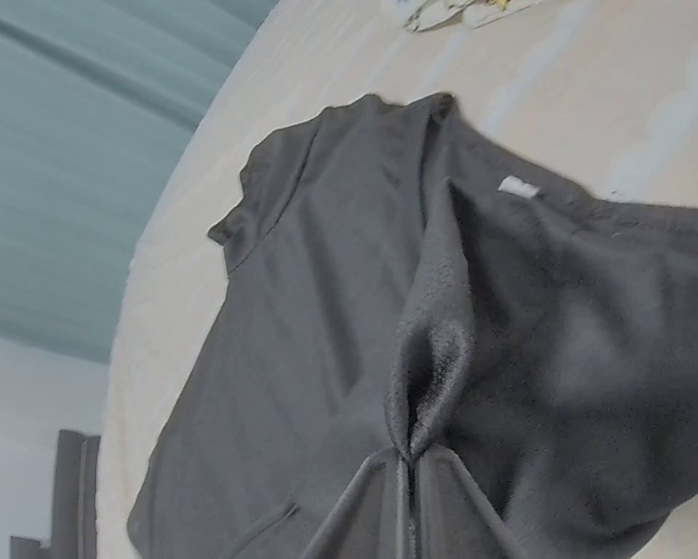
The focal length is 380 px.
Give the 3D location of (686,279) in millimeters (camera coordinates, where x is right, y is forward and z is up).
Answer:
(92, 79, -1)

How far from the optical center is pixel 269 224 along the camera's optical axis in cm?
32.4

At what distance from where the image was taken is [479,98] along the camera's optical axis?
179 mm

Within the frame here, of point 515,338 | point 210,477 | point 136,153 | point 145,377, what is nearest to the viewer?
point 515,338

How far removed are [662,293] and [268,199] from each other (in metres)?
0.314

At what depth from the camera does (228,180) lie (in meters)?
0.514

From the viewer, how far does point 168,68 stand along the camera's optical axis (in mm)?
1299

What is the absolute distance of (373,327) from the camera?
0.188 metres

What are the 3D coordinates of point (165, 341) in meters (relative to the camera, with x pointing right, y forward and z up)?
(-0.266, 0.523, -0.091)

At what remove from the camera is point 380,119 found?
0.213 meters

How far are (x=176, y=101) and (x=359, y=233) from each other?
1.539 metres

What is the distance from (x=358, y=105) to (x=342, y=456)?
226 millimetres

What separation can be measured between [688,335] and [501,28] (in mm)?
193

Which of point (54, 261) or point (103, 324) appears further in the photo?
point (103, 324)

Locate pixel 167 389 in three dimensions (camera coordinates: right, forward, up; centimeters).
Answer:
(-22.9, 44.8, -13.8)

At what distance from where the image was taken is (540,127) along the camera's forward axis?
0.474 feet

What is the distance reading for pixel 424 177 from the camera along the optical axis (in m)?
0.187

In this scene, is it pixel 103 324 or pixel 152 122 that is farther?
pixel 103 324

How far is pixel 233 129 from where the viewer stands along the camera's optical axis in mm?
643

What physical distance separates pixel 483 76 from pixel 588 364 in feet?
0.529

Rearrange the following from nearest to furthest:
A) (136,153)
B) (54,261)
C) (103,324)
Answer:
(136,153) < (54,261) < (103,324)

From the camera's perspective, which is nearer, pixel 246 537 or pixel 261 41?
pixel 246 537

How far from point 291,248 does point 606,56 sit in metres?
0.232
